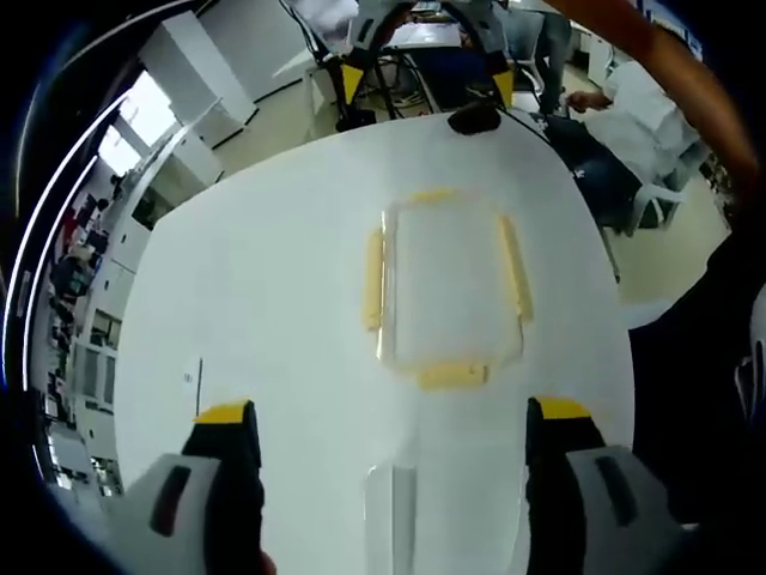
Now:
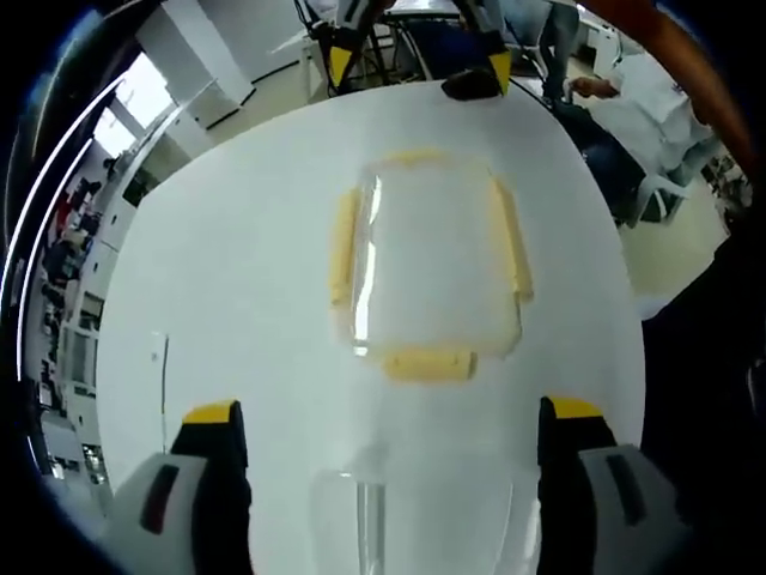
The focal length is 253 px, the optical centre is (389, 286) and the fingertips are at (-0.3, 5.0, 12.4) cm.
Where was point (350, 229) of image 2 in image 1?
[379, 264]
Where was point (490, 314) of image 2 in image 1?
[498, 333]
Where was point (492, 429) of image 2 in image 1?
[505, 429]
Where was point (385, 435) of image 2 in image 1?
[415, 436]
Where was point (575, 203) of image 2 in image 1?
[570, 232]
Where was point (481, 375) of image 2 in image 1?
[494, 383]
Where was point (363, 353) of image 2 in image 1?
[392, 367]
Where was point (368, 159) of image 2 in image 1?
[389, 199]
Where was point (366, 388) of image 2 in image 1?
[397, 396]
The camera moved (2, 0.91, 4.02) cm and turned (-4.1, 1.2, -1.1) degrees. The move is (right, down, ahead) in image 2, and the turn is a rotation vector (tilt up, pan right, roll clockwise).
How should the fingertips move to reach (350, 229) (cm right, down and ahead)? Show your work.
Same point in image 1: (379, 264)
Lens distortion: small
Corrected for the turn = (379, 264) rotated by (4.1, -1.2, 1.1) degrees = (374, 245)
Parallax in x = 374 - 350 = 24 px
Pixels from centre = 374 - 389 = -15 px
Depth = (focal length · move right - pixels from centre · move ahead) / parallax = (253 · 2 - (-15) · 4.02) / 24 = (506 - (-60.3)) / 24 = 566.3 / 24 = 23.6 cm
Right of the camera ≈ -3.8 cm
Down from the camera ≈ -5.5 cm
From the fingertips = (right, down, depth) - fingertips = (-3.8, -5.5, 23.6) - (-0.3, 5.0, 12.4) = (-3.5, -10.5, 11.2) cm
If I closed now, would that point be between the fingertips? no
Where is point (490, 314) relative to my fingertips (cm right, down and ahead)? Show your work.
Same point in image 1: (498, 333)
Lens distortion: small
Corrected for the turn = (498, 333) rotated by (4.1, -1.2, 1.1) degrees = (490, 316)
Parallax in y = 316 - 314 = 2 px, too small to triangulate
Depth ≈ 18.4 cm
Right of the camera ≈ 7.8 cm
Down from the camera ≈ 2.1 cm
From the fingertips = (right, down, depth) - fingertips = (7.8, 2.1, 18.4) - (-0.3, 5.0, 12.4) = (8.1, -2.9, 6.0) cm
If I closed now, would that point be between the fingertips? no
